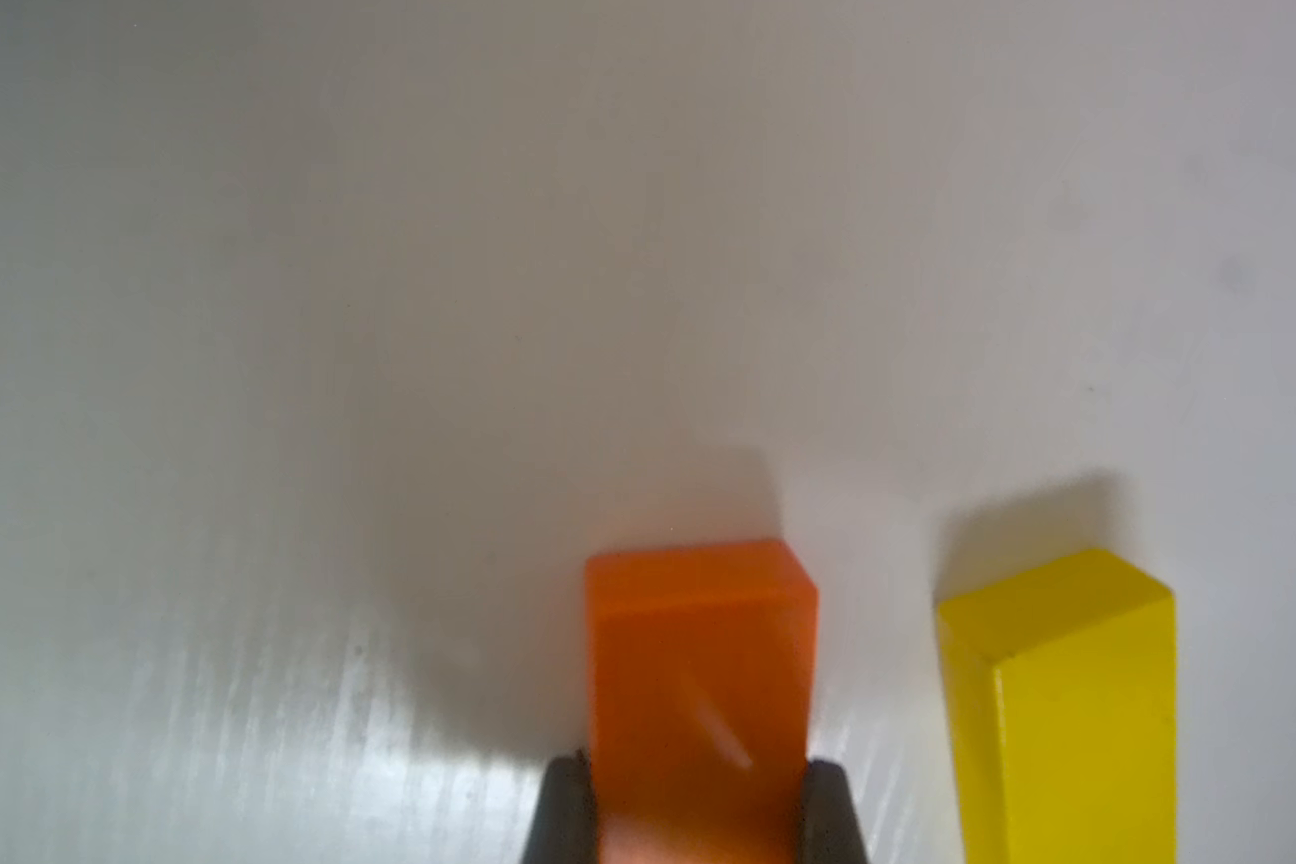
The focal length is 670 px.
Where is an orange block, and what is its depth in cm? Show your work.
Location: (706, 614)
Endpoints: (593, 779), (801, 779)
Size in pixels = 801 - 593 = 208 px
Actual size ≈ 2.6 cm
Distance = focal length * actual size / size in pixels = 670 * 2.6 / 208 = 8.4 cm
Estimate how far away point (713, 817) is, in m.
0.084
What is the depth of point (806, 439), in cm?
9.0
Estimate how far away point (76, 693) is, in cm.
7.9
